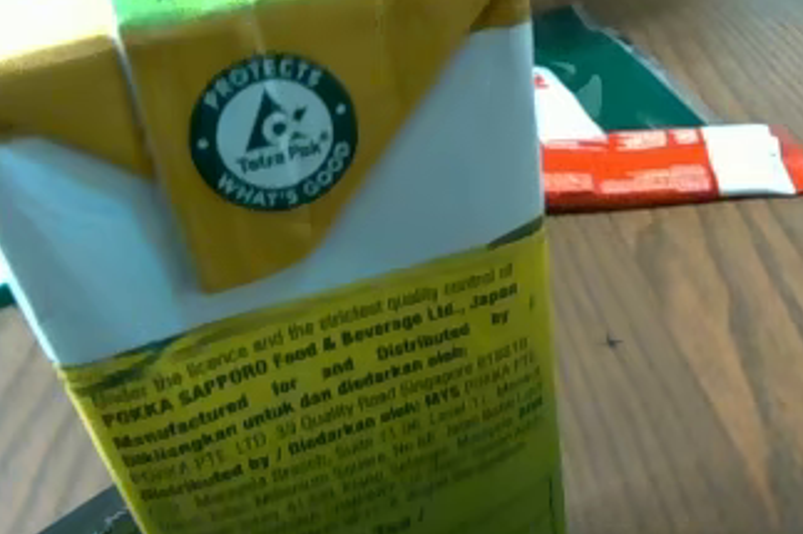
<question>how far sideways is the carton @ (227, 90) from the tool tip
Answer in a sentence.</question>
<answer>Lining my fingers up with the carton @ (227, 90) takes a sideways move of 0.7 inches to the left.</answer>
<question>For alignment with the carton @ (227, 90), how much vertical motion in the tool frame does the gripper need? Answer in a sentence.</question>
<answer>Measured in the wrist cam image, the carton @ (227, 90)'s vertical distance from the end effector's aim line is 2.2 inches up.</answer>
